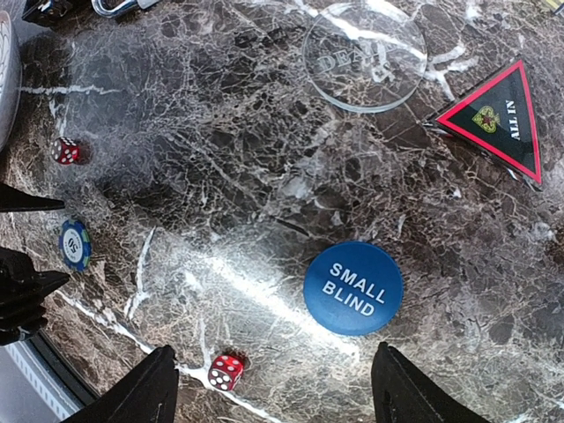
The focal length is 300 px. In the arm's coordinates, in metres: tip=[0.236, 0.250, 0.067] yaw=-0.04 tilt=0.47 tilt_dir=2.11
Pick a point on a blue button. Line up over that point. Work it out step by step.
Blue button: pixel (353, 285)
Where the gripper would land: (304, 309)
Error right in the picture ≈ 0.024 m
Error up in the picture ≈ 0.015 m
Picture right, in the arm's axes = (cos(yaw), sin(yaw)) = (cos(-0.04), sin(-0.04)) = (0.999, -0.040)
Picture up, in the arm's axes = (-sin(yaw), cos(yaw)) = (0.040, 0.999)
Move = error right × picture right + error up × picture up = 0.024 × (0.999, -0.040) + 0.015 × (0.040, 0.999) = (0.025, 0.014) m
Target = tip + move = (0.236, 0.250) + (0.025, 0.014) = (0.261, 0.264) m
Distance to move = √(0.025² + 0.014²) = 0.029 m
Lined up to begin with (within 0.02 m)? 0.029 ≥ 0.02, so no
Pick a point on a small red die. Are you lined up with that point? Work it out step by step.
Small red die: pixel (226, 370)
Where the gripper would land: (304, 309)
Error right in the picture ≈ -0.040 m
Error up in the picture ≈ -0.039 m
Picture right, in the arm's axes = (cos(yaw), sin(yaw)) = (cos(-0.04), sin(-0.04)) = (0.999, -0.040)
Picture up, in the arm's axes = (-sin(yaw), cos(yaw)) = (0.040, 0.999)
Move = error right × picture right + error up × picture up = -0.040 × (0.999, -0.040) + (-0.039) × (0.040, 0.999) = (-0.042, -0.037) m
Target = tip + move = (0.236, 0.250) + (-0.042, -0.037) = (0.194, 0.213) m
Distance to move = √((-0.042)² + (-0.037)²) = 0.056 m
Lined up (within 0.02 m)? 0.056 ≥ 0.02, so no
